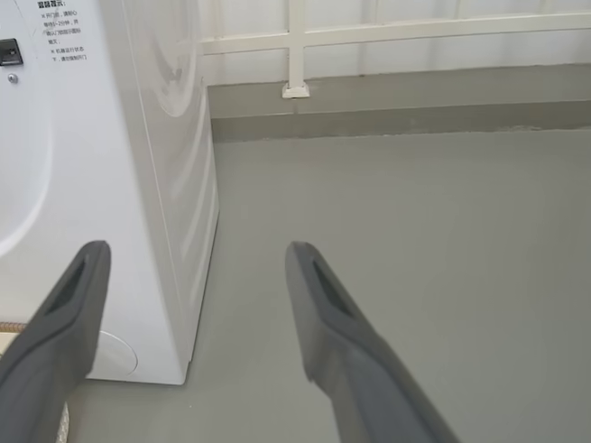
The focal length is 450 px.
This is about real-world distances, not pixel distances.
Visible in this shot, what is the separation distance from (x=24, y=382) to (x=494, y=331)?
64.7cm

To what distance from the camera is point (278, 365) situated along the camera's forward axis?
581 millimetres

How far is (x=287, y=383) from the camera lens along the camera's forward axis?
0.562 metres

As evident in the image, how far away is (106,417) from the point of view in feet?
1.676

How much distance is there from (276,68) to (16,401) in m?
1.081

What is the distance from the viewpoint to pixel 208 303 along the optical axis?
652mm

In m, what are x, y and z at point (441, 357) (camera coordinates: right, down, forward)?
(0.168, 0.161, 0.601)

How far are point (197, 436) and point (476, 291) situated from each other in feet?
1.376

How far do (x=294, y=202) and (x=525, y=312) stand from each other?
14.93 inches

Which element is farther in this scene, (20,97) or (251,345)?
(251,345)

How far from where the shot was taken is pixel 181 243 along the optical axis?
0.510 meters

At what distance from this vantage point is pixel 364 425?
0.071 metres

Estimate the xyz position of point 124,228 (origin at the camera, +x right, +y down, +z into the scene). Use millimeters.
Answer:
(-153, 8, 381)

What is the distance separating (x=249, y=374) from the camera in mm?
568

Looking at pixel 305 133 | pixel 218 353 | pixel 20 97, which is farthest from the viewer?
pixel 305 133

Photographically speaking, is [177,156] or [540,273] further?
[540,273]

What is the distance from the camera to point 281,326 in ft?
2.061

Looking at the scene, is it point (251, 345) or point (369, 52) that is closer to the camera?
point (251, 345)

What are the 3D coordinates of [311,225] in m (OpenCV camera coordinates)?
(0.025, 0.006, 0.798)

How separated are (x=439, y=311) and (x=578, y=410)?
169 mm

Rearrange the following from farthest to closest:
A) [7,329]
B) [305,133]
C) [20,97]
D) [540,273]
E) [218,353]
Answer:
[305,133], [540,273], [218,353], [7,329], [20,97]

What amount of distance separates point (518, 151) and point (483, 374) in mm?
555

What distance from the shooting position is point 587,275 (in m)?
0.711
